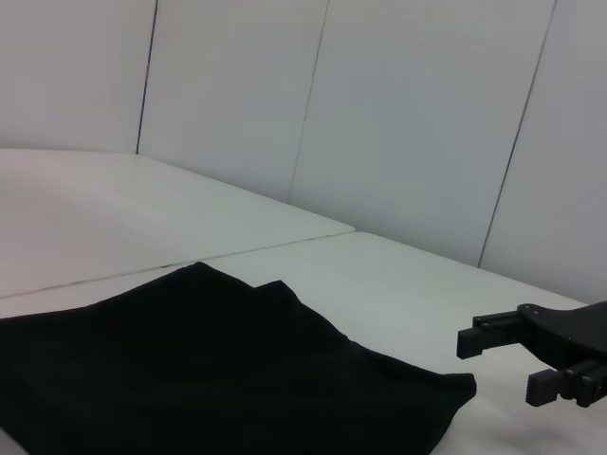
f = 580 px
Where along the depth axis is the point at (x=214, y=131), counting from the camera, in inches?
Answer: 42.3 in
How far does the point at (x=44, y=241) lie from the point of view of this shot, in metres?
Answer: 0.591 m
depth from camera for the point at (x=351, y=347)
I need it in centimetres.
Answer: 46.4 cm
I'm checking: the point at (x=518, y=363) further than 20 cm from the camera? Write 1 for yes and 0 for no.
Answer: 1
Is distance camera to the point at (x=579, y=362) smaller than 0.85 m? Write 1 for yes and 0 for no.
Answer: 1
